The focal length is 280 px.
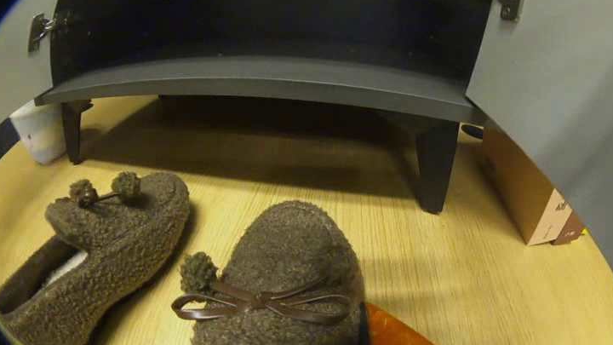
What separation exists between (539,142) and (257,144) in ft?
0.857

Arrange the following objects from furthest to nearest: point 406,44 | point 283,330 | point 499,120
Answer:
point 406,44
point 499,120
point 283,330

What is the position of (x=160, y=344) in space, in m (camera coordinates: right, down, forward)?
(-0.093, 0.112, 0.112)

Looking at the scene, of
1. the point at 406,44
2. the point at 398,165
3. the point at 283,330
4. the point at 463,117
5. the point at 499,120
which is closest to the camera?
the point at 283,330

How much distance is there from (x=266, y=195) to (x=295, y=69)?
118 millimetres

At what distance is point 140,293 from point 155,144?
0.686 feet

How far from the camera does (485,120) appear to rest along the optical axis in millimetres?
147

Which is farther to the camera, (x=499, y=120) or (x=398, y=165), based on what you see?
(x=398, y=165)

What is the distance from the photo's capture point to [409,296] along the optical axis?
14.9 cm

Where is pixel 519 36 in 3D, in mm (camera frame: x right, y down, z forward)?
(107, -84, 90)

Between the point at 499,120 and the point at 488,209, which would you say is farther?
the point at 488,209

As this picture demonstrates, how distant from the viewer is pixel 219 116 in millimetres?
352

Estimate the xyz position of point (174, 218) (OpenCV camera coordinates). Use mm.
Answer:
(-87, 32, 159)

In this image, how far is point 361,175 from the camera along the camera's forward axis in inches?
10.15

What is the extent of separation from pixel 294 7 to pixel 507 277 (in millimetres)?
466

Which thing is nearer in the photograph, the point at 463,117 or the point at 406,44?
the point at 463,117

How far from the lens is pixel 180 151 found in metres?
0.278

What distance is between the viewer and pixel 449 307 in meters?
0.139

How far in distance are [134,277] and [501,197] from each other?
334 mm

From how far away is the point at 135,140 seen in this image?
0.980 feet

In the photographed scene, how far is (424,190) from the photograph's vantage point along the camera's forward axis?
0.727 ft

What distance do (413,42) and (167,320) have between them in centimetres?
48.0

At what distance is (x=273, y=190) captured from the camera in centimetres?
23.4
